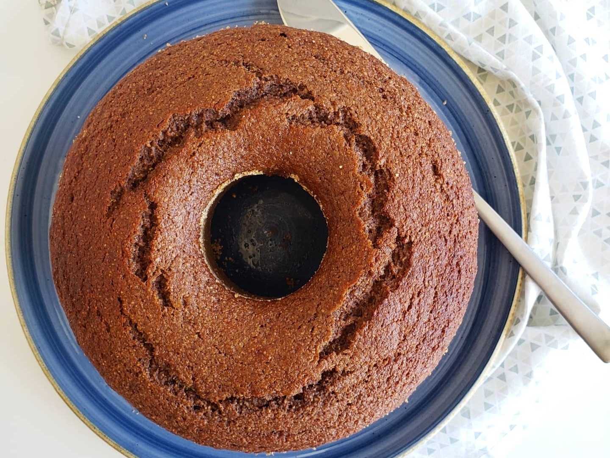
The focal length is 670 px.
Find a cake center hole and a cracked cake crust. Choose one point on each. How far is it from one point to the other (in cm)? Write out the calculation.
Cake center hole: at (265, 235), depth ≈ 40.8 cm
Cracked cake crust: at (309, 327), depth ≈ 33.6 cm
Gap in the image plane ≈ 5.2 cm
Depth gap = 40.8 - 33.6 = 7.2 cm
Total distance = √(gap in the image plane² + depth gap²) = √(5.2² + 7.2²) = 8.9 cm
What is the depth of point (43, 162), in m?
0.413
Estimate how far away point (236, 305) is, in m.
0.348
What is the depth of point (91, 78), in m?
0.412
